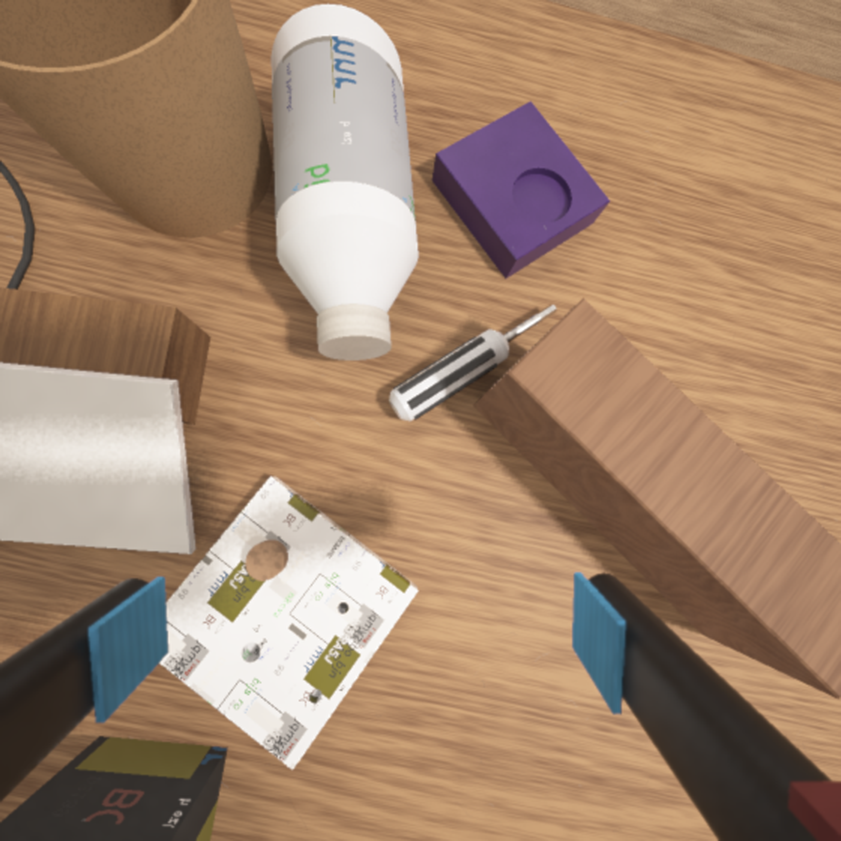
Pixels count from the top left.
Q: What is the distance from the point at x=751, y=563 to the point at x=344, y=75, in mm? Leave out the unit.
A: 230
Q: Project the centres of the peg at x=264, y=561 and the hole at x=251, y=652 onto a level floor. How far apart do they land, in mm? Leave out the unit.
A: 37
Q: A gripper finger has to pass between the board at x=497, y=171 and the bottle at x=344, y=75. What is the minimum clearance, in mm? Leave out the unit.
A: 16
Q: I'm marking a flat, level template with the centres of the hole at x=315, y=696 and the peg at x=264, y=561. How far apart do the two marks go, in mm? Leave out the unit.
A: 58
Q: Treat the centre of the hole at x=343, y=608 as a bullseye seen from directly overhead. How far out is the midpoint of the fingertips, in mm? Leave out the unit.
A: 26
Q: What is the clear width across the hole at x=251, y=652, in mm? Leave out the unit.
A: 8
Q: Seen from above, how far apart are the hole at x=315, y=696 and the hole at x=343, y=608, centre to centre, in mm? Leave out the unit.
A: 35
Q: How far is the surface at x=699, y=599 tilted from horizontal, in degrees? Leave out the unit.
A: 90
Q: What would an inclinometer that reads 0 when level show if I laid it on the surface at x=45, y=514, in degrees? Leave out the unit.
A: 31
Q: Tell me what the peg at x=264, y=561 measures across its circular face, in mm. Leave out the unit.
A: 15
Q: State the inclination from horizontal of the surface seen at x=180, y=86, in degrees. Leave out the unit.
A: 89
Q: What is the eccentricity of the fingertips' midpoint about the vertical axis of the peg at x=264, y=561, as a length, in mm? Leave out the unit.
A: 46
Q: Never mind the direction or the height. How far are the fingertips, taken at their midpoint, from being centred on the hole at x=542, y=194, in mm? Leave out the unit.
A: 189
